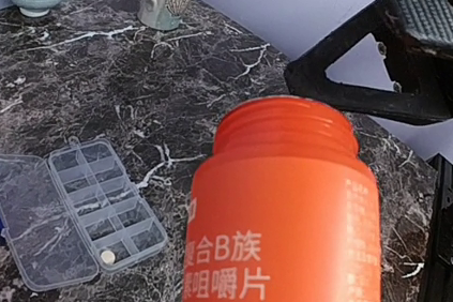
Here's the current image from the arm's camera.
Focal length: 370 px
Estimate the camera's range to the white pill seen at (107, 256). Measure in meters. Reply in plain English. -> 0.279m, roughly.
